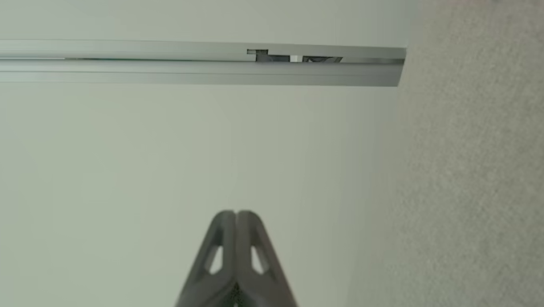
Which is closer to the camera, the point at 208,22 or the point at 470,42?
the point at 470,42

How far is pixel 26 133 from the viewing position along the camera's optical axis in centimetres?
71.3

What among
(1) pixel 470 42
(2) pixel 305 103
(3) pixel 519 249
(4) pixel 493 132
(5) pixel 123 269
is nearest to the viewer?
(3) pixel 519 249

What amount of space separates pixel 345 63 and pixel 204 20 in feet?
0.801

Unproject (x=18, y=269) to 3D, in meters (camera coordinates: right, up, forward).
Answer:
(-0.609, -0.275, 0.873)

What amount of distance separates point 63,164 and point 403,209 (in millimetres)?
665

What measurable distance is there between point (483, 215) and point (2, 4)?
72.1cm

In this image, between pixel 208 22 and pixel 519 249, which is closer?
pixel 519 249

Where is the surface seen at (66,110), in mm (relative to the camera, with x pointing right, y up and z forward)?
(-372, 79, 698)

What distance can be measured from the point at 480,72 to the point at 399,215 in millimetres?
148

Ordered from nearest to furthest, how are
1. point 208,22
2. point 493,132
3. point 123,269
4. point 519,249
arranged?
point 519,249 < point 493,132 < point 208,22 < point 123,269

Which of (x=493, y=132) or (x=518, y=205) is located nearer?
(x=518, y=205)

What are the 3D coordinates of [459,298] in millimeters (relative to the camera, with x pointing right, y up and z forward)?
(116, -90, 243)

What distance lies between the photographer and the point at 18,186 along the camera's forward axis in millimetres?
766

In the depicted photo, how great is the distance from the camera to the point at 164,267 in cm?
90.0

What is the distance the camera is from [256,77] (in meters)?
0.695

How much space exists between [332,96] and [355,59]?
0.070 metres

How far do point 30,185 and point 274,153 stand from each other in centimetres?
50.0

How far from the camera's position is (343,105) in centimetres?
72.9

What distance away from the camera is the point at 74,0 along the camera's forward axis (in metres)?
0.621

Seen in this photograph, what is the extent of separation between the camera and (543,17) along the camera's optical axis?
0.642 feet

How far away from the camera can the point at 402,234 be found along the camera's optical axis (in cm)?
34.0

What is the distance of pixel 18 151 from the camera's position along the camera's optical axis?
72.9 cm
